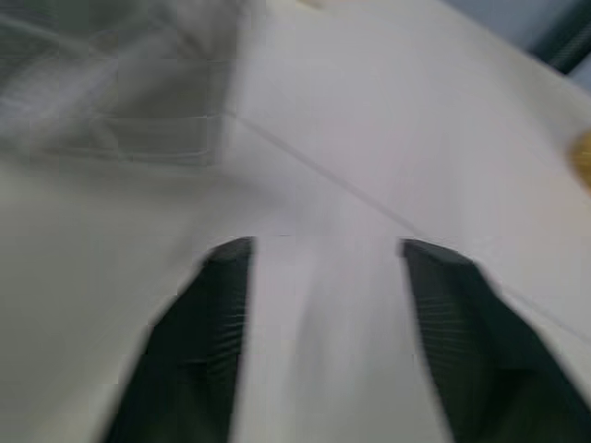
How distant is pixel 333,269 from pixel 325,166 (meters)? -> 0.085
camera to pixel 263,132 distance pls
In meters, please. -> 0.248
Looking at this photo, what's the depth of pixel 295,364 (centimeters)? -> 16.4
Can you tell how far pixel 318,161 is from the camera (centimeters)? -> 25.5
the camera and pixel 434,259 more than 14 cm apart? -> no
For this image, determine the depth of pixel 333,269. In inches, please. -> 7.9
